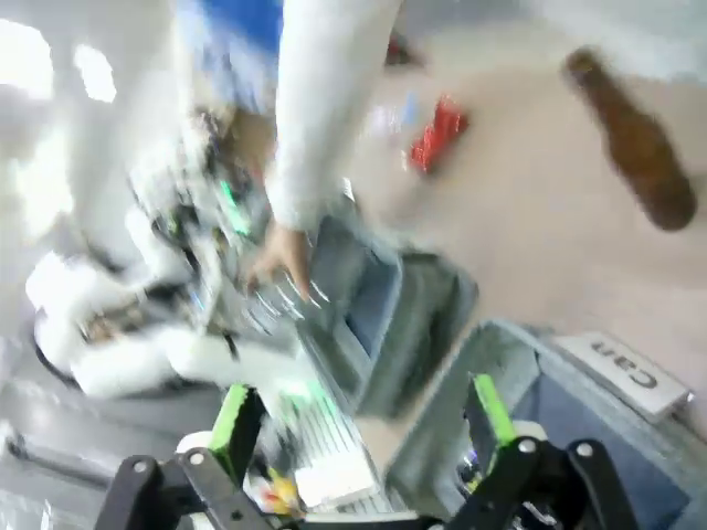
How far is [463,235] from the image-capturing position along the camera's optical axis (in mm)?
519

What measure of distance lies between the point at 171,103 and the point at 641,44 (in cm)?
576.7

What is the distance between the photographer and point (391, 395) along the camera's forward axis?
47.6cm

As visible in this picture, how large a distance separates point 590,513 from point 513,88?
571 millimetres

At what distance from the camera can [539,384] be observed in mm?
344

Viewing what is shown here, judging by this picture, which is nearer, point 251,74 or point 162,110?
point 251,74

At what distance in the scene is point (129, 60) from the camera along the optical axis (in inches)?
148.34

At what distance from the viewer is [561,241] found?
0.38m

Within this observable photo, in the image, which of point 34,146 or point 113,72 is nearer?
point 34,146

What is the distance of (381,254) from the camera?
0.49 m

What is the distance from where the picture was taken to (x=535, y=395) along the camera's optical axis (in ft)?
1.13

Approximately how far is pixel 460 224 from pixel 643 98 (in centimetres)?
29.6

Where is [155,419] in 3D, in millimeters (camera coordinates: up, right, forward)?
(-1675, -2258, 3941)

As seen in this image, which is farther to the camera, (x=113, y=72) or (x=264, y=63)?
(x=113, y=72)

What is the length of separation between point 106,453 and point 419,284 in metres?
4.21

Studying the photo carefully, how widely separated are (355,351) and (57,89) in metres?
3.87

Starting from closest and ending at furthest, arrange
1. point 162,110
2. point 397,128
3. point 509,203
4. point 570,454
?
1. point 570,454
2. point 509,203
3. point 397,128
4. point 162,110

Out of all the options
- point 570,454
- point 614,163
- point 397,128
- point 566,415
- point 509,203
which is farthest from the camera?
point 397,128

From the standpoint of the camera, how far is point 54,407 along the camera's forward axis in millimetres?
3181

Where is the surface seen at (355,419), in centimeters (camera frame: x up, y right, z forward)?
(-18.3, 0.2, 47.4)

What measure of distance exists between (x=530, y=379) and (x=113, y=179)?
18.742ft

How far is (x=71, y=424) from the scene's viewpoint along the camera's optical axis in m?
3.18

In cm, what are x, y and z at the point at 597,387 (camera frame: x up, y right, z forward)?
(-7.7, 16.2, 22.4)
